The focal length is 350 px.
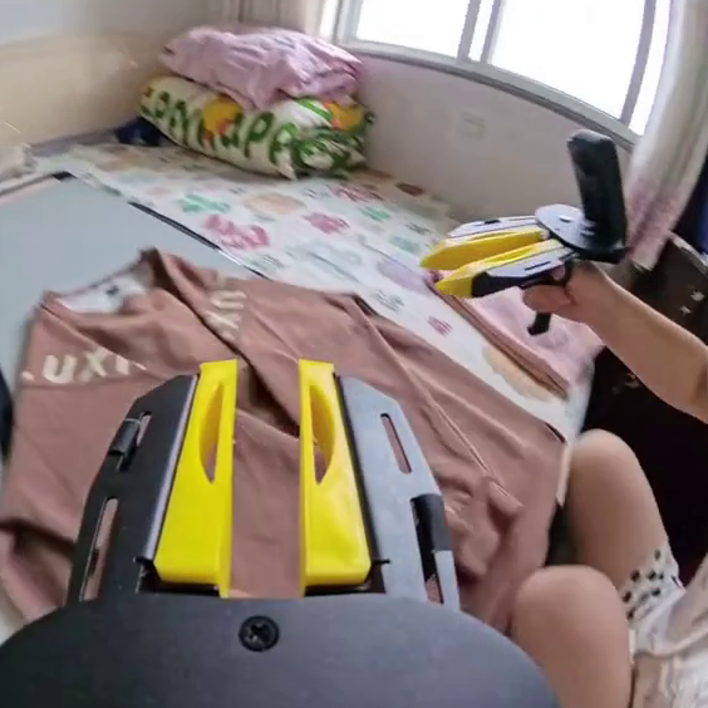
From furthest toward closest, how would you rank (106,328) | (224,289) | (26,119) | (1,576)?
(26,119), (224,289), (106,328), (1,576)

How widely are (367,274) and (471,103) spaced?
58.21 inches

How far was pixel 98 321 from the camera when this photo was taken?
0.597 meters

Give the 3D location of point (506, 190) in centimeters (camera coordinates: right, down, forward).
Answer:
(91.4, -91.5, 186.2)

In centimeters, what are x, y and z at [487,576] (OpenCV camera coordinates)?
(21.8, 32.5, 46.2)

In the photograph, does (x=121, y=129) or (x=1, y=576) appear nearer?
(x=1, y=576)

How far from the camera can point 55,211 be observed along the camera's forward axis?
947mm

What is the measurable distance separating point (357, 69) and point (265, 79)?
65.2 cm

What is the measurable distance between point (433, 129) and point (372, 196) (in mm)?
635

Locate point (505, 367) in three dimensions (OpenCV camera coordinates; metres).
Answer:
(0.399, 0.033, 0.905)

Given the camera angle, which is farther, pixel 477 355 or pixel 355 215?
pixel 355 215

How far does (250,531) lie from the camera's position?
42.1cm

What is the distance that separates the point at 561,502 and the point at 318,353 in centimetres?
57.2

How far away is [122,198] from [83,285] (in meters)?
0.665

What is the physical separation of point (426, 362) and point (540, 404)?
330mm

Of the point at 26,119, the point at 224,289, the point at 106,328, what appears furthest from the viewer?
the point at 26,119

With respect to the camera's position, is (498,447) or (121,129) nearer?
(498,447)

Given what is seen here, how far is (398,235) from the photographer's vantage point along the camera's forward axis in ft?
4.710

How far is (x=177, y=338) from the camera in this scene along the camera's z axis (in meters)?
0.630

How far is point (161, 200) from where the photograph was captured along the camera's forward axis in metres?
1.176

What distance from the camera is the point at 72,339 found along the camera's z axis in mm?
547

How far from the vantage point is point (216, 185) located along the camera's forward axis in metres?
1.435

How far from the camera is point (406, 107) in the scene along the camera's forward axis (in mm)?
1873
